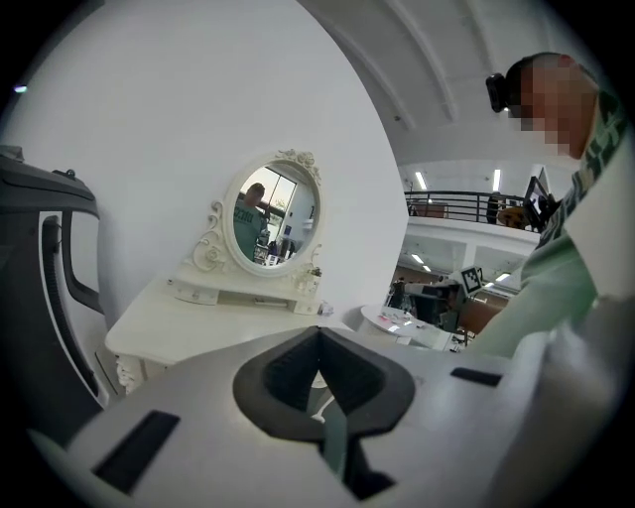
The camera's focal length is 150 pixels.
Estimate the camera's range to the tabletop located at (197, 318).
0.41 metres
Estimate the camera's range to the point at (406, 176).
4.47 metres
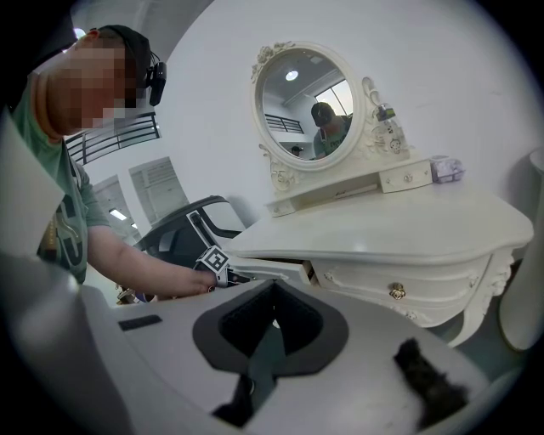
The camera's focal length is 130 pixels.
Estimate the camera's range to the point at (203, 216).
0.74 metres
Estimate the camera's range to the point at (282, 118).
0.57 metres
